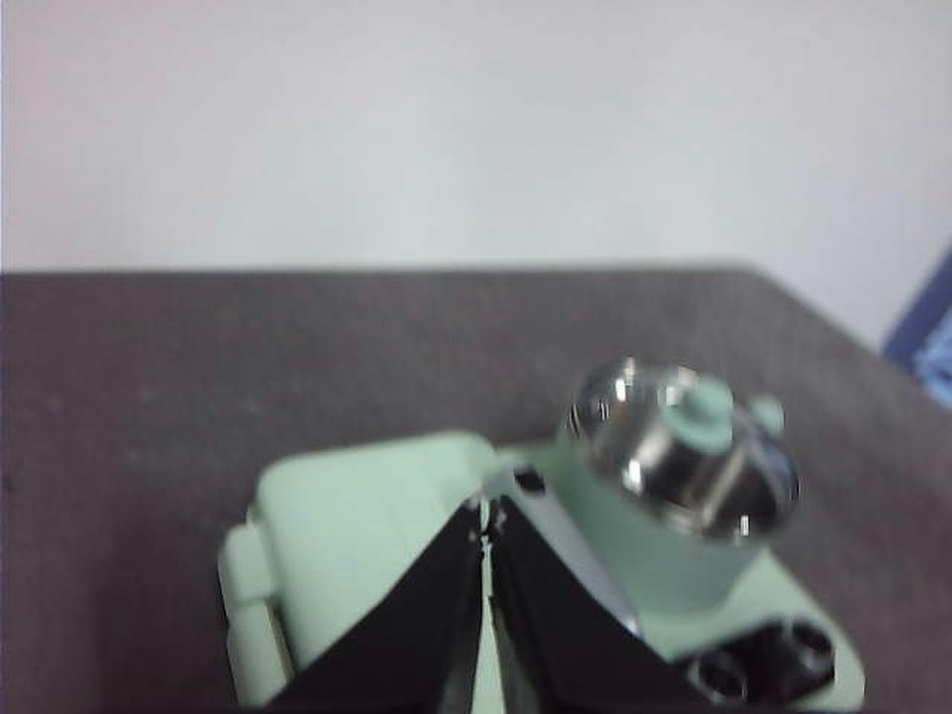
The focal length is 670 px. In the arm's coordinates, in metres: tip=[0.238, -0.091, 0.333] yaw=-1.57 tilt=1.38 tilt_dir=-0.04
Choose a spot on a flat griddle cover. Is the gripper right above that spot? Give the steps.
Flat griddle cover: at (372, 536)
Going straight down, the gripper lands: below the image
Offset right in the image ≈ -0.025 m
Offset up in the image ≈ 0.191 m
Image right, in the arm's axes = (cos(yaw), sin(yaw)) = (cos(-1.57), sin(-1.57)) = (0.001, -1.000)
Image up, in the arm's axes = (-sin(yaw), cos(yaw)) = (1.000, 0.001)
Move = offset right × image right + offset up × image up = -0.025 × (0.001, -1.000) + 0.191 × (1.000, 0.001) = (0.191, 0.025) m
Target = tip + move = (0.238, -0.091) + (0.191, 0.025) = (0.429, -0.066) m
Distance to move = √(0.191² + 0.025²) = 0.193 m
Lined up (within 0.02 m)? 0.193 ≥ 0.02, so no
